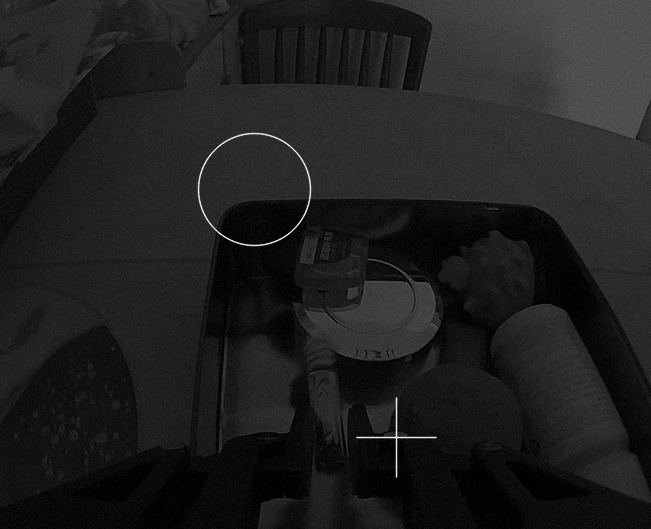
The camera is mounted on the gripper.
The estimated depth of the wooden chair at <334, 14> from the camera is 911 mm.
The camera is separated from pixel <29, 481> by 156 mm.
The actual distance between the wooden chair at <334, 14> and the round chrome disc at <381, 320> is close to 947 mm.
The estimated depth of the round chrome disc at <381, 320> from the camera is 203 mm.
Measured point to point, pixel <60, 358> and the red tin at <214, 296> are 119 mm apart.
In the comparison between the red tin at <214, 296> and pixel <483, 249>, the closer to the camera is the red tin at <214, 296>.
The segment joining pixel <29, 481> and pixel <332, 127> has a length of 383 mm.
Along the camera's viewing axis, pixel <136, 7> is 469 mm out.
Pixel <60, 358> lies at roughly 211 mm from the camera.
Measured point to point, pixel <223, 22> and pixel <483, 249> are 719 mm apart.
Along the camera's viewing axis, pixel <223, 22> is 703 mm out.
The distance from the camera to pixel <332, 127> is 412 mm.
